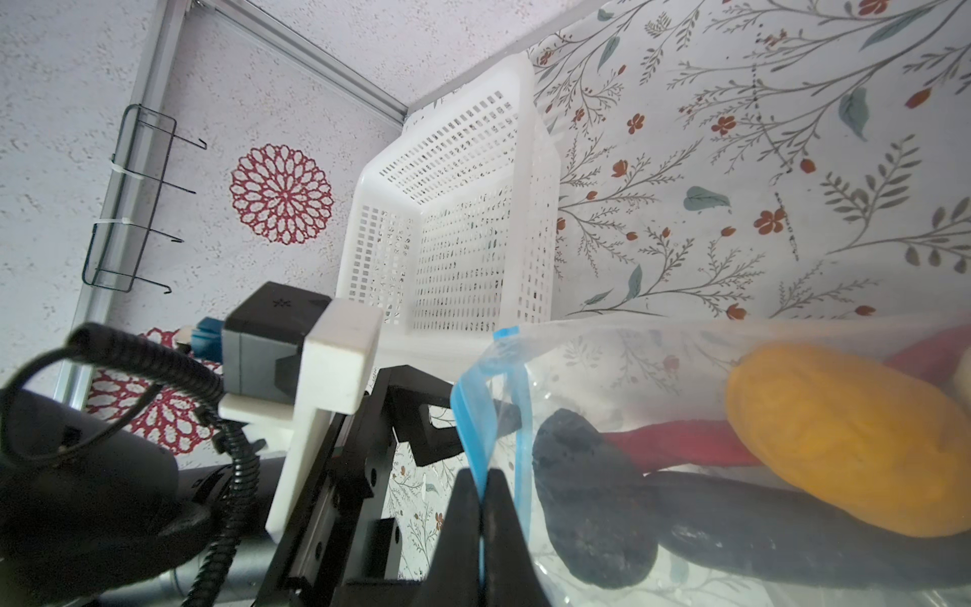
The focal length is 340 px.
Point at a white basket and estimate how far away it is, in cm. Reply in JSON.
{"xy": [450, 243], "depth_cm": 49.0}
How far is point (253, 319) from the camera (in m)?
0.109
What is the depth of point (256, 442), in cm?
13.8
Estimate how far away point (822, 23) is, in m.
0.224
